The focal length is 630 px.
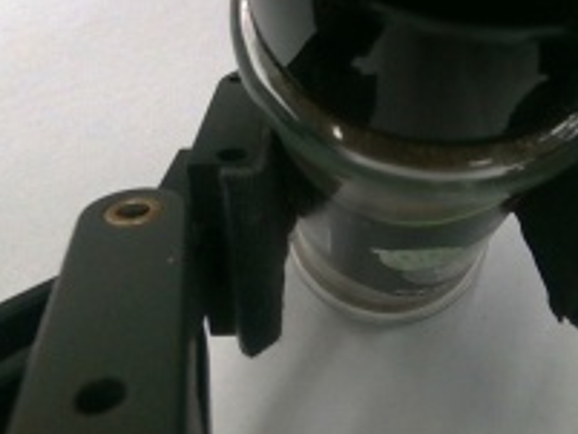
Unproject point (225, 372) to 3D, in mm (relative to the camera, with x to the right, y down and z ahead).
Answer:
(-12, 31, 128)

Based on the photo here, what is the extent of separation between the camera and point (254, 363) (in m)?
0.128

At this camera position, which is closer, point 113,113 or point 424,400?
point 424,400

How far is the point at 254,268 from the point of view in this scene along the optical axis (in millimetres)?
71

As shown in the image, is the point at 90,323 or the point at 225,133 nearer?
the point at 90,323

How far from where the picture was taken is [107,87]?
153 millimetres

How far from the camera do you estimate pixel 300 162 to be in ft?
0.219

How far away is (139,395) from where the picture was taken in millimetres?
43

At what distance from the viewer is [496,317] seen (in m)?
0.127

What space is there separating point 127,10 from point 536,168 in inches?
5.23

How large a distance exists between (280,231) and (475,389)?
0.068 meters

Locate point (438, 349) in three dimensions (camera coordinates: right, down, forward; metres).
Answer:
(0.030, 0.027, 0.126)

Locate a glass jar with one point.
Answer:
[429, 133]

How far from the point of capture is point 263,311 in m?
0.075

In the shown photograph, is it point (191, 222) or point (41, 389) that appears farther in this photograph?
point (191, 222)

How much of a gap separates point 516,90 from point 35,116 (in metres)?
0.132

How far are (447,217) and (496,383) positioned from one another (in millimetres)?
72

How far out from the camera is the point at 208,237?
0.071 m
